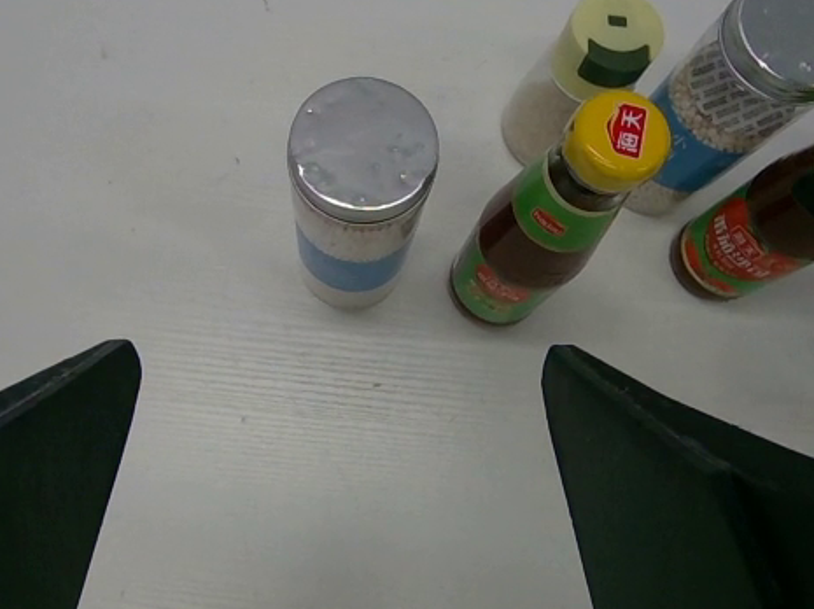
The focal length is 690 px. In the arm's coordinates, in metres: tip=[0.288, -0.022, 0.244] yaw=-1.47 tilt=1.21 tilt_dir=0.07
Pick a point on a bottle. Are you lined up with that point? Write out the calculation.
Bottle: at (545, 223)
Where the gripper would land if lowered straight down: (322, 447)
Error right in the picture: about 0.080 m
Error up in the picture: about 0.071 m
Picture right, in the arm's axes = (cos(yaw), sin(yaw)) = (cos(-1.47), sin(-1.47)) = (0.101, -0.995)
Picture up, in the arm's axes = (-sin(yaw), cos(yaw)) = (0.995, 0.101)
Move = error right * picture right + error up * picture up = 0.080 * (0.101, -0.995) + 0.071 * (0.995, 0.101) = (0.079, -0.072) m
New position = tip + move = (0.288, -0.022) + (0.079, -0.072) = (0.367, -0.094) m
Distance to move = sqrt(0.079^2 + (-0.072)^2) = 0.107 m
Lined up (within 0.02 m)? 0.107 >= 0.02, so no
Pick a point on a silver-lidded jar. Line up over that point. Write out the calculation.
Silver-lidded jar: at (363, 144)
Where the gripper would land if lowered straight down: (322, 447)
Error right in the picture: about 0.010 m
Error up in the picture: about 0.097 m
Picture right, in the arm's axes = (cos(yaw), sin(yaw)) = (cos(-1.47), sin(-1.47)) = (0.101, -0.995)
Picture up, in the arm's axes = (-sin(yaw), cos(yaw)) = (0.995, 0.101)
Move = error right * picture right + error up * picture up = 0.010 * (0.101, -0.995) + 0.097 * (0.995, 0.101) = (0.098, 0.000) m
New position = tip + move = (0.288, -0.022) + (0.098, 0.000) = (0.386, -0.022) m
Distance to move = sqrt(0.098^2 + 0.000^2) = 0.098 m
Already lined up (within 0.02 m)? 0.098 >= 0.02, so no
